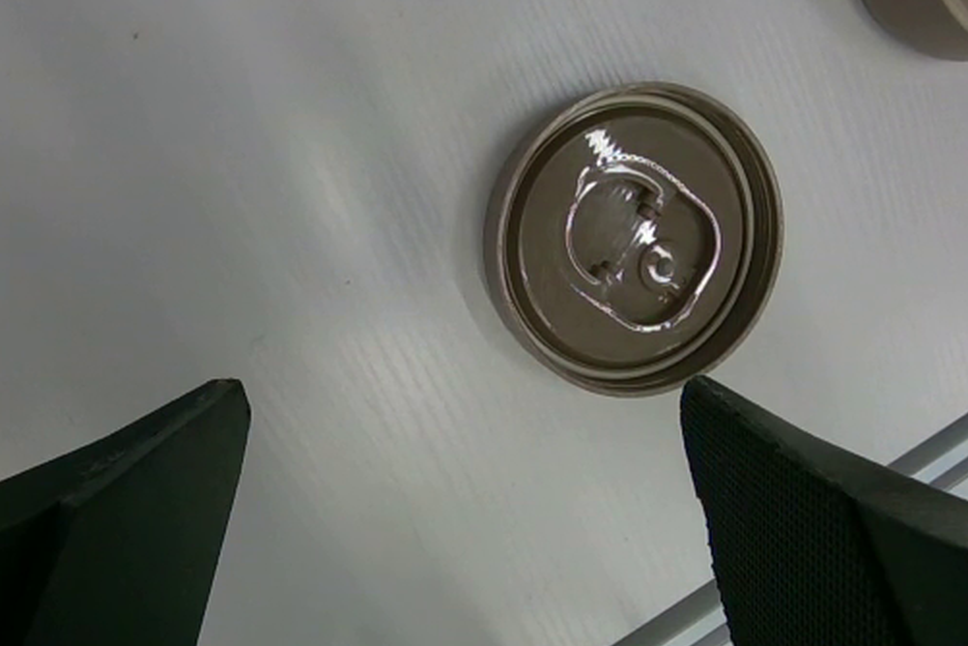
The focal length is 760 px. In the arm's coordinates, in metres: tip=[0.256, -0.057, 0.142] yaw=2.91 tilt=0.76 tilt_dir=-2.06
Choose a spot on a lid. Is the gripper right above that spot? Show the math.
Lid: at (632, 233)
Spot straight below the gripper: (377, 306)
Error right in the image ≈ 0.099 m
Error up in the image ≈ 0.025 m
Image right, in the arm's axes = (cos(yaw), sin(yaw)) = (cos(2.91), sin(2.91)) = (-0.973, 0.230)
Image up, in the arm's axes = (-sin(yaw), cos(yaw)) = (-0.230, -0.973)
Move = error right · image right + error up · image up = 0.099 · (-0.973, 0.230) + 0.025 · (-0.230, -0.973) = (-0.102, -0.002) m
New position = tip + move = (0.256, -0.057) + (-0.102, -0.002) = (0.154, -0.059) m
Length of the move = √((-0.102)² + (-0.002)²) = 0.102 m
Lined up (within 0.02 m)? 0.102 ≥ 0.02, so no
